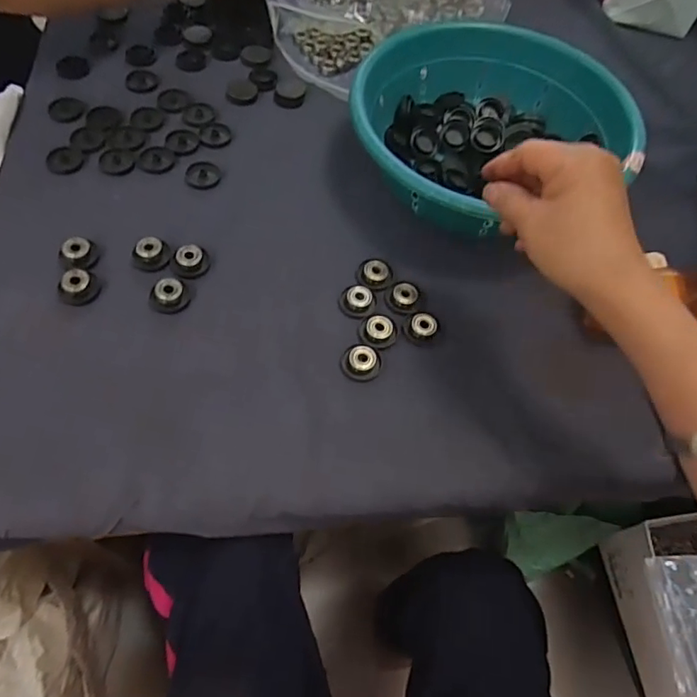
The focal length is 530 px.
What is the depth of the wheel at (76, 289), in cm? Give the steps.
Opposite edges: (57, 286), (100, 286)
True span ≈ 3.5 cm
Apparent span = 100 - 57 = 43 px
Distance from the camera = focal length · true span / apparent span = 530 · 3.5 / 43 = 43.1 cm
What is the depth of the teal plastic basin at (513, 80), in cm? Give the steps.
Opposite edges: (353, 128), (645, 128)
True span ≈ 28.5 cm
Apparent span = 645 - 353 = 292 px
Distance from the camera = focal length · true span / apparent span = 530 · 28.5 / 292 = 51.7 cm
